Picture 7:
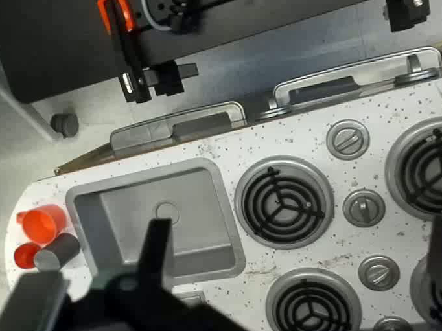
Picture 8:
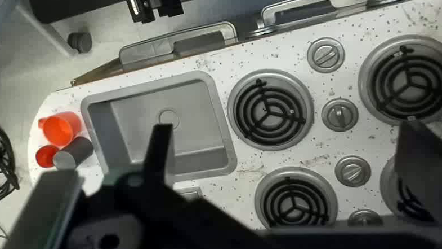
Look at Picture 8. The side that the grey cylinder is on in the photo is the left.
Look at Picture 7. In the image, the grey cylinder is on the left.
